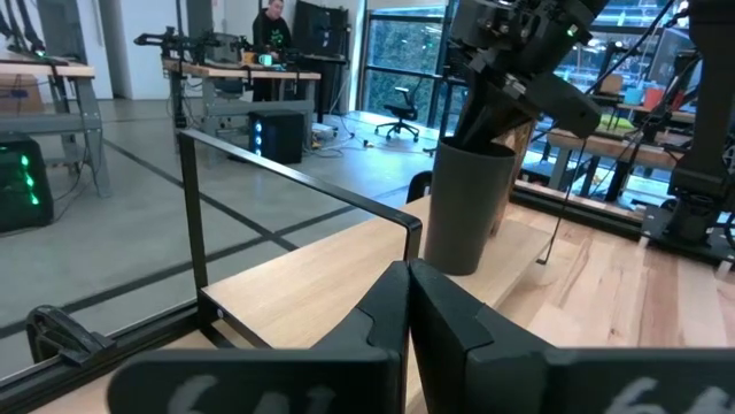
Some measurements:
open gripper how much for the black cup? Answer: 0.063 m.
What's the depth of the black cup in this frame? Answer: 0.339 m.
